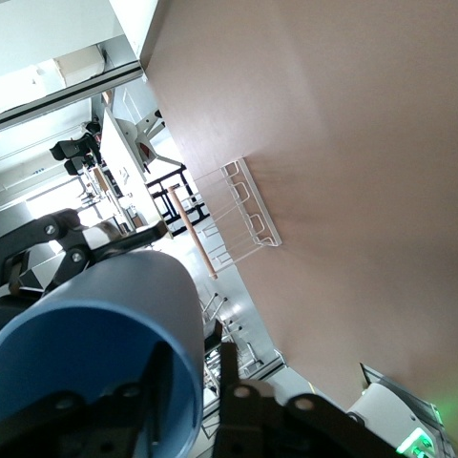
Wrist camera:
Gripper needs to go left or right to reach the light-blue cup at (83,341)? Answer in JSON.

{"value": "left"}

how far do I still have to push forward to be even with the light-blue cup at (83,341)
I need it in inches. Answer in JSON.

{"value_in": 1.2}

